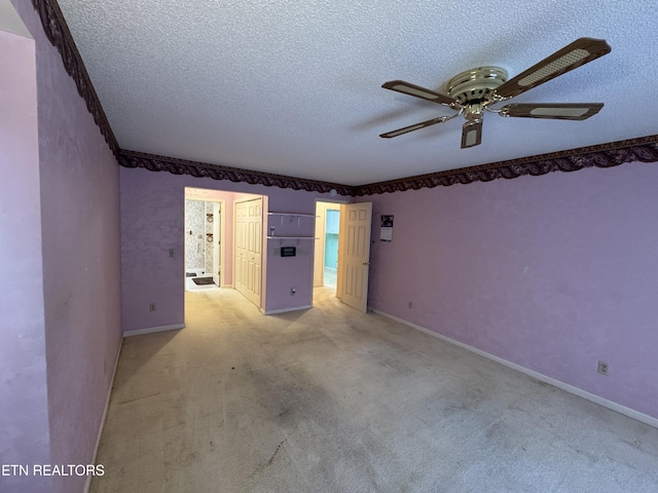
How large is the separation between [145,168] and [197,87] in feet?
7.69

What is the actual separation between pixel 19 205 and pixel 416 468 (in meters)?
2.39

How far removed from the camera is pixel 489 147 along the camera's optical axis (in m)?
2.69

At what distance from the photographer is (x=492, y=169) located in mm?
3279

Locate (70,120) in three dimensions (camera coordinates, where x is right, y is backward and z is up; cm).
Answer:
(-124, -132, 60)

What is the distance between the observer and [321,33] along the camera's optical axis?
1188 mm

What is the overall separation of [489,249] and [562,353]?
4.14 feet

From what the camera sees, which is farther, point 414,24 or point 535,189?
point 535,189

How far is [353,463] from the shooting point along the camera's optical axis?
5.84ft

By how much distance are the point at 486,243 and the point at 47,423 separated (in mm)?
3857

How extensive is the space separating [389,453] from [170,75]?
273cm

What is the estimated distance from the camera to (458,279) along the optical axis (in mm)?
3680

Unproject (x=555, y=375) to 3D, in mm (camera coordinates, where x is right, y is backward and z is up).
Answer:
(2319, -2818, -1320)

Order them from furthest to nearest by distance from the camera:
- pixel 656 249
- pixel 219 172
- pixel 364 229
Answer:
pixel 364 229
pixel 219 172
pixel 656 249

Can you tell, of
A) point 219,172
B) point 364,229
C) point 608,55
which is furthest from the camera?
point 364,229

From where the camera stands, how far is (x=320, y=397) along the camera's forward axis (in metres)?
2.44

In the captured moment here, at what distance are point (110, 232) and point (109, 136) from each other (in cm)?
88

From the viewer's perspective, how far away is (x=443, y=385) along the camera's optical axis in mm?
2717

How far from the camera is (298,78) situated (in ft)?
5.06

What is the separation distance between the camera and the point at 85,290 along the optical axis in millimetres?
1597

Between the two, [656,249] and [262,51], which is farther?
[656,249]

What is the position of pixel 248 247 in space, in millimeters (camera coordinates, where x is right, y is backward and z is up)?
(-1546, -5277, -10)

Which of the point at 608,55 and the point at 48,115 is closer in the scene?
the point at 48,115
